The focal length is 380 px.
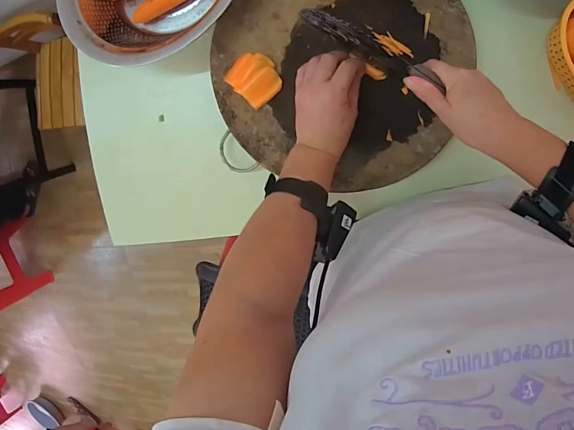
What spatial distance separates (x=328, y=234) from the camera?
0.412 metres

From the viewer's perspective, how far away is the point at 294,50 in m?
0.440

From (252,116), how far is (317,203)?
155 millimetres

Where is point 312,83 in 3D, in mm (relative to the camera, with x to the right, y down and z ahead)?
(26, -146, 401)

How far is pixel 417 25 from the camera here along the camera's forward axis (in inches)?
16.04

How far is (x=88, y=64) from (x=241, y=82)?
287 millimetres

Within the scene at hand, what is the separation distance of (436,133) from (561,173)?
0.197 meters

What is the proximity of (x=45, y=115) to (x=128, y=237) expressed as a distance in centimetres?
76.7

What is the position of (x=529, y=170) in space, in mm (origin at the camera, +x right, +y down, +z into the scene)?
(222, -35, 296)

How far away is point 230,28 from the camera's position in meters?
0.438

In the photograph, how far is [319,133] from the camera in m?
0.421

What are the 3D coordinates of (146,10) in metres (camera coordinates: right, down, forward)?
(-0.215, -0.281, 0.461)

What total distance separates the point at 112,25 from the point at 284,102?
28.4 centimetres

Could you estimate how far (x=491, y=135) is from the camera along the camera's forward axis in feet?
1.040

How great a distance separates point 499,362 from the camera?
16.4 centimetres

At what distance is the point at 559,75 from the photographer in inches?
15.90

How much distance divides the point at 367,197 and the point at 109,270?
125.3 cm

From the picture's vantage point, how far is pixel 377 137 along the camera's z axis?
469 millimetres
